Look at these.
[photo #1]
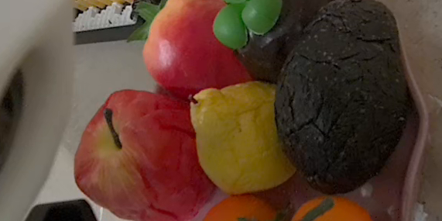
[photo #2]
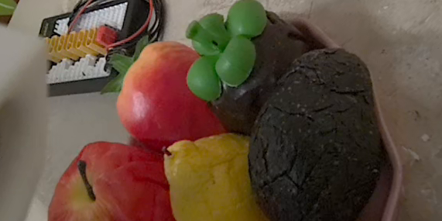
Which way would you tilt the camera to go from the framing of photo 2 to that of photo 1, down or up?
down

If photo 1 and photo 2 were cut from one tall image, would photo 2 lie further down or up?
up

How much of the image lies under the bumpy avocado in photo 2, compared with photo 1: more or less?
less

